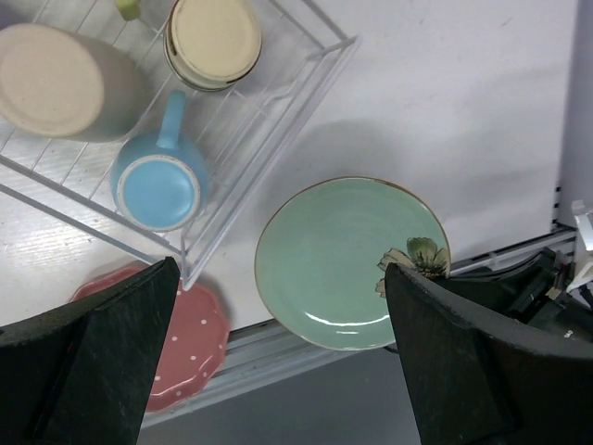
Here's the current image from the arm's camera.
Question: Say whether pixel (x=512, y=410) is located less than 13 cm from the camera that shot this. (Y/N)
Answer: Y

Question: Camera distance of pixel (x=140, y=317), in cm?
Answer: 11.4 cm

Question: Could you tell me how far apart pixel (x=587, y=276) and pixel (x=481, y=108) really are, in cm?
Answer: 29.9 cm

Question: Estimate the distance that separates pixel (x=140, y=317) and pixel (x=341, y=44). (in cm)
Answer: 29.5 cm

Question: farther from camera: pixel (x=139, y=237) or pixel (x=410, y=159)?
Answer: Pixel (x=410, y=159)

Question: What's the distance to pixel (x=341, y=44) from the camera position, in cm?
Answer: 32.1 cm

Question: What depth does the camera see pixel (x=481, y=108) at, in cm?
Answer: 50.4 cm

